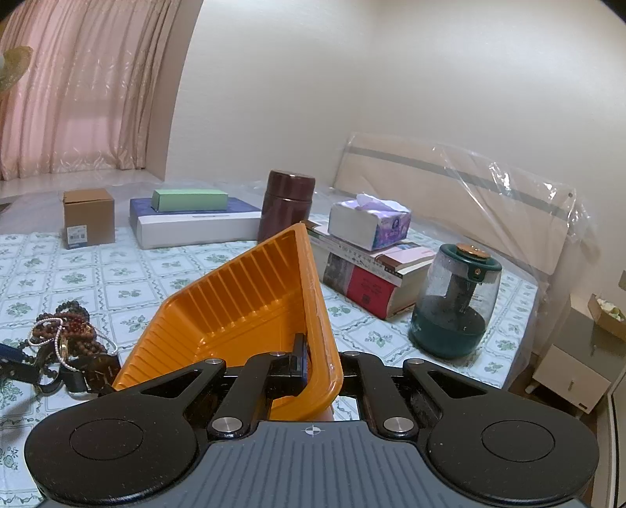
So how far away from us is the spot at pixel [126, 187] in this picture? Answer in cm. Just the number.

110.1

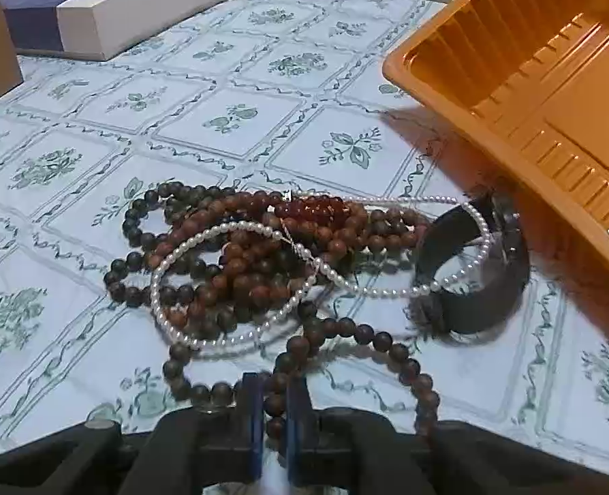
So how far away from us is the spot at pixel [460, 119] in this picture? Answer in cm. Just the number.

25.9

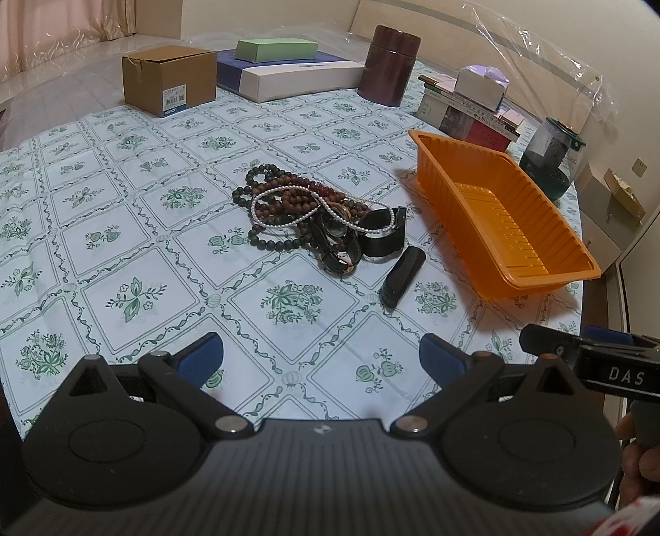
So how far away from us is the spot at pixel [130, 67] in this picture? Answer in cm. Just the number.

39.9

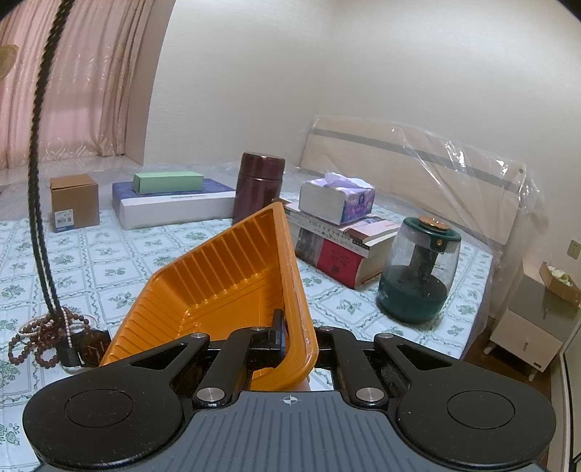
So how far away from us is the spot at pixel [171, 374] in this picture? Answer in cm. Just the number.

6.0

